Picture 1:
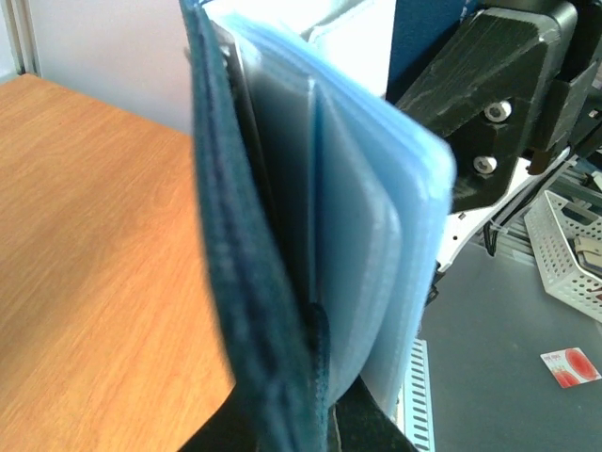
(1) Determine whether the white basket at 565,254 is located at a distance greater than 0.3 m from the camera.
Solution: yes
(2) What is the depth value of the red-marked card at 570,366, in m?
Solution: 0.605 m or so.
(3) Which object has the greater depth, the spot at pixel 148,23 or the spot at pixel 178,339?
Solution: I think the spot at pixel 148,23.
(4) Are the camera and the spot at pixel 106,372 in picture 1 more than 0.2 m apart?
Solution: yes
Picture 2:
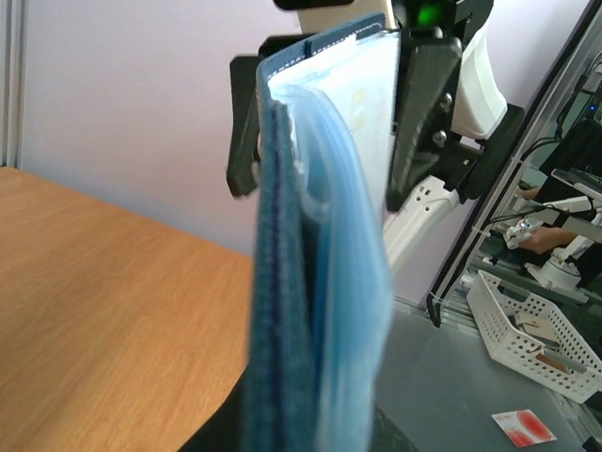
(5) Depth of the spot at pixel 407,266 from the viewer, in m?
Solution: About 0.818 m.
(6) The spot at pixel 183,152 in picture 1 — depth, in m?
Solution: It's about 0.691 m away.
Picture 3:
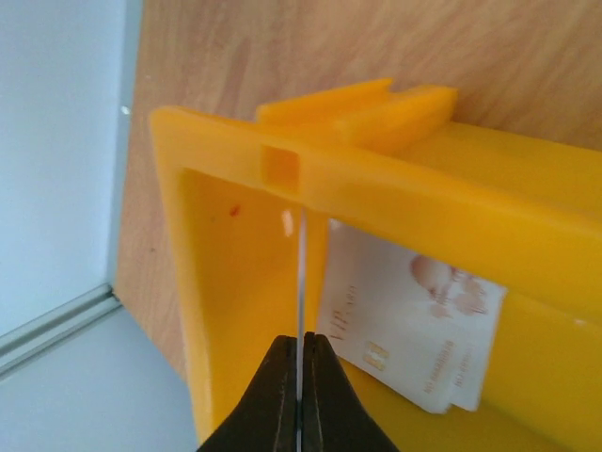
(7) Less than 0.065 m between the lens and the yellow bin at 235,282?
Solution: no
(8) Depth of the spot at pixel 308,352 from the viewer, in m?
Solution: 0.082 m, roughly.
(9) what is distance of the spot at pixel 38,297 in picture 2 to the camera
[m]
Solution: It's 0.509 m away.
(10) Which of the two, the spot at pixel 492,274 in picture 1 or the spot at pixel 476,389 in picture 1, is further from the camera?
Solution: The spot at pixel 492,274 in picture 1.
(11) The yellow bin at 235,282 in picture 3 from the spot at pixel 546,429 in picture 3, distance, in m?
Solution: 0.121 m
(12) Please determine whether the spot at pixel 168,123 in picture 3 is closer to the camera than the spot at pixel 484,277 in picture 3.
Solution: no
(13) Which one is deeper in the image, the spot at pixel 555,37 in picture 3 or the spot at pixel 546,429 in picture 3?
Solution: the spot at pixel 546,429 in picture 3
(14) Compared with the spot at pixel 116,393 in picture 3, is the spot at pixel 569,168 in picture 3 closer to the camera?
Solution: yes
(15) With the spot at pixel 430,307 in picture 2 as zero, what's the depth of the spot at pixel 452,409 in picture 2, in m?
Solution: Around -0.234 m, I think.
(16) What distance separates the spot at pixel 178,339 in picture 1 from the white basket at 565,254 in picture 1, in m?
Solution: Straight line: 0.719 m.
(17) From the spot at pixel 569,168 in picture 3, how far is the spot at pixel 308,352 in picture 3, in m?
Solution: About 0.069 m apart.
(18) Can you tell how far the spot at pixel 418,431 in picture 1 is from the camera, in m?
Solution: I'd say 0.453 m.
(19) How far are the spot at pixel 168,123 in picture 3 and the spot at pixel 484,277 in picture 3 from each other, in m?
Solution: Looks like 0.060 m.
